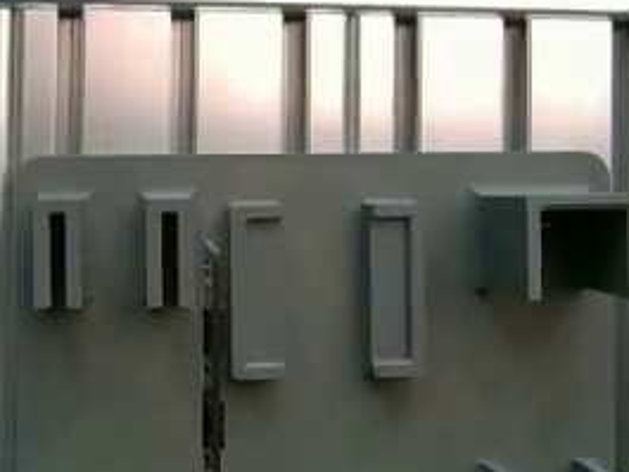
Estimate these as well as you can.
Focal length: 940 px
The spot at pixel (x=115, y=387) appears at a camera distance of 32 centimeters.
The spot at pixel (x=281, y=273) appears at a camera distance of 32 centimeters.
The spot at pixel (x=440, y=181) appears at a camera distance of 34 centimeters.
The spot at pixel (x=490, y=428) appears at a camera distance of 35 centimeters.
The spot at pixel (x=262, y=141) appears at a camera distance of 33 centimeters.
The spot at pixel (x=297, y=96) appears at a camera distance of 34 centimeters.
